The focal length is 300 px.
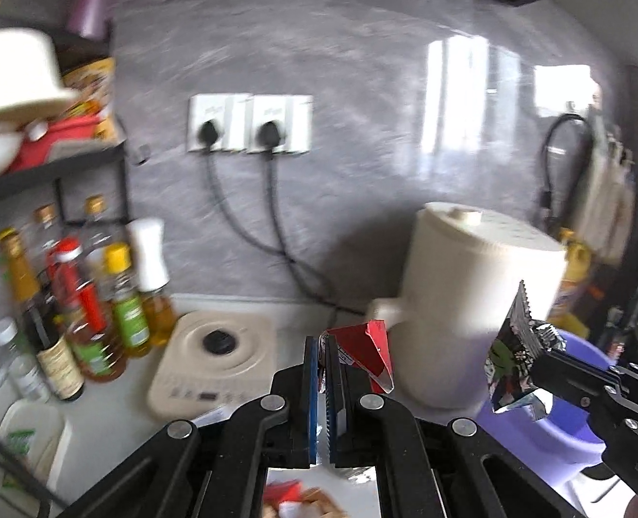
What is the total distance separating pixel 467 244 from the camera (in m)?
0.292

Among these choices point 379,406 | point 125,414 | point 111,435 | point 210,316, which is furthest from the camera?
point 210,316

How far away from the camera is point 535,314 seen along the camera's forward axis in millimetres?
302

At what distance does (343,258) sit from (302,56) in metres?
0.335

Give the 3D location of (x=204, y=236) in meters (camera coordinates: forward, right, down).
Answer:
(0.462, -0.187, -0.038)

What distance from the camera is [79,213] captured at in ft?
1.319

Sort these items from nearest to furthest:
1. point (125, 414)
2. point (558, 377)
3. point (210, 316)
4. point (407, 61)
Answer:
point (558, 377)
point (125, 414)
point (407, 61)
point (210, 316)

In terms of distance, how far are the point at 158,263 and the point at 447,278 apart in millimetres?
401

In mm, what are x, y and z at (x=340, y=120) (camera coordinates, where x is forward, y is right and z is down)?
(410, 32, -207)

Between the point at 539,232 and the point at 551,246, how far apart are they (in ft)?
0.232

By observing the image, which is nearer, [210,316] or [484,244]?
[484,244]

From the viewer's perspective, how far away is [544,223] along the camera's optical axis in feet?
1.613

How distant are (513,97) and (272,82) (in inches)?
16.91

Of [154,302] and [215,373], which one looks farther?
[154,302]

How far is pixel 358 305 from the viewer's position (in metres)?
0.538

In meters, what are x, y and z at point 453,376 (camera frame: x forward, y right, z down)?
(0.335, 0.174, 0.151)

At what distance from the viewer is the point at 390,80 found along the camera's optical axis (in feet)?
1.277

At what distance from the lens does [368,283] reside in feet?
1.734

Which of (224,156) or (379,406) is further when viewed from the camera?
(224,156)

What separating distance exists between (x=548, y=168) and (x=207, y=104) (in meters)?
0.644

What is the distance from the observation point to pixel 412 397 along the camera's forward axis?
390 mm

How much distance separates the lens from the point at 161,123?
0.377 m

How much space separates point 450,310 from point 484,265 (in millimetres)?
69
